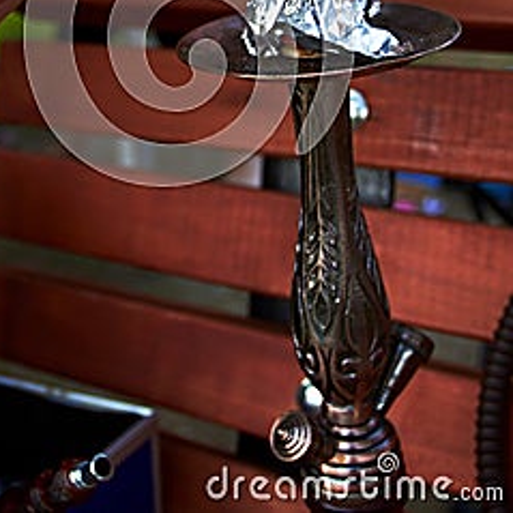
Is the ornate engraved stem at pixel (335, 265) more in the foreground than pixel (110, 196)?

yes

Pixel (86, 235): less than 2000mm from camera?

yes

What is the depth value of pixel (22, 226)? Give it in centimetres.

I'd estimate 98.0cm.

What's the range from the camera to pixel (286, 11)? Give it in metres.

Somewhere near 0.625m.

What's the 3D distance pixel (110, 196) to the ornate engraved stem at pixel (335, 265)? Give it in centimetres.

~31.4cm

